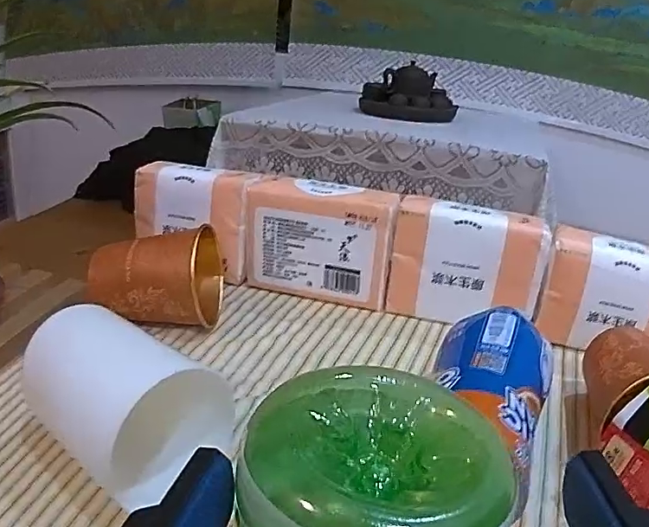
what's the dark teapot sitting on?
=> It's on a dark tray on top of the cloth-covered table.
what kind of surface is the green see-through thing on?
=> a slatted, bamboo-like mat
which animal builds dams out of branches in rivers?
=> the beaver
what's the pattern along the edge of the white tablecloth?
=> a lacy floral pattern
What's the extra depth of the spot at column 434, row 3 beyond the spot @ column 498, row 381? Tell me briefly.
=> About 1.320m further away.
